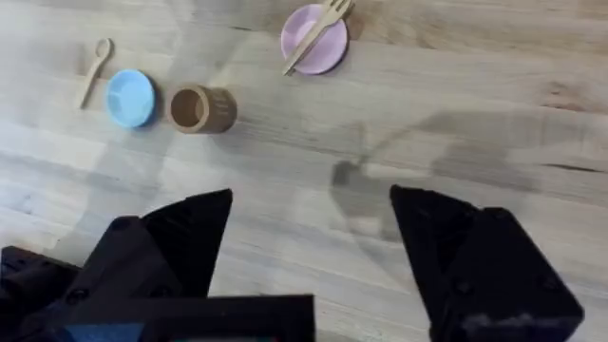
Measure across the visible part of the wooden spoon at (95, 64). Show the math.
Physical size ≈ 10.7 cm
Edge pixels: (76, 104), (109, 39)
Size in the image = sqrt((109 - 76)^2 + (104 - 39)^2) = 73 px
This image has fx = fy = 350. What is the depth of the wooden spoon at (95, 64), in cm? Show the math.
Distance = focal length * physical size / size in the image = 350 * 10.7 / 73 = 51.3 cm
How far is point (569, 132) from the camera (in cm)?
35.9
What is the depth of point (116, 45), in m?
0.483
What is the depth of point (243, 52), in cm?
43.8
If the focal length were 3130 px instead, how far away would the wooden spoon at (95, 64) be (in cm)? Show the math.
Distance = focal length * physical size / size in the image = 3130 * 10.7 / 73 = 458.8 cm
